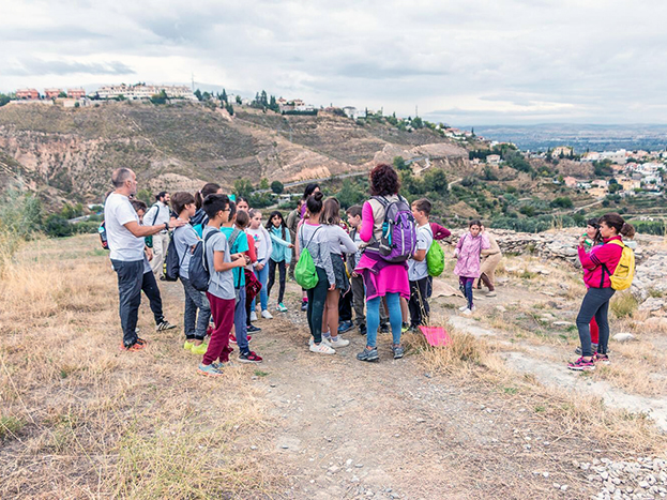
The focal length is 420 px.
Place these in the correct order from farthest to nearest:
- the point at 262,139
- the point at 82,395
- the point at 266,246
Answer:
1. the point at 262,139
2. the point at 266,246
3. the point at 82,395

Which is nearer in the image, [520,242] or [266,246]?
[266,246]

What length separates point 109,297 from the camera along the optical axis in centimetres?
644

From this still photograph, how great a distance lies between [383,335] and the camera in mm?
4950

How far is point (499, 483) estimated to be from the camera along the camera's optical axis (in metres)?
2.45

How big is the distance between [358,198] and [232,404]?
36.8m

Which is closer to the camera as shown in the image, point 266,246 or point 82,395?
point 82,395

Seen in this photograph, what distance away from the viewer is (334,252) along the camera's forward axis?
13.9 feet

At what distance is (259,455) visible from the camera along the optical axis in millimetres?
2689

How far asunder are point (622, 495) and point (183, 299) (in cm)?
610

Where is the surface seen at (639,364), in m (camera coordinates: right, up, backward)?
(3.15, -1.18, -4.30)

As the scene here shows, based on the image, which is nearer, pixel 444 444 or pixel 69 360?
pixel 444 444

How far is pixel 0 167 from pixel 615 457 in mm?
59283

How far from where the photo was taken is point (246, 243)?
13.0 feet

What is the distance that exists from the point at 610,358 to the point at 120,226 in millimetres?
5316

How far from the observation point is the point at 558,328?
609cm

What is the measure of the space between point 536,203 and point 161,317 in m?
47.1

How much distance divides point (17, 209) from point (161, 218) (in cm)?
467

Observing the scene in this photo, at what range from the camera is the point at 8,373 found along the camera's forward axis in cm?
344

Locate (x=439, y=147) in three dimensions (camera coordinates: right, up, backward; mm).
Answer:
(19696, 19112, -77872)

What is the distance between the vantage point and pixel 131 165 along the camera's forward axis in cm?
5445

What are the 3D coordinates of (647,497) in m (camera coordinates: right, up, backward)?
(1.74, -1.37, -2.32)

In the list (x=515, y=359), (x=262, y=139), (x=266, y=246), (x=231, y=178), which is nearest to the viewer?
(x=515, y=359)
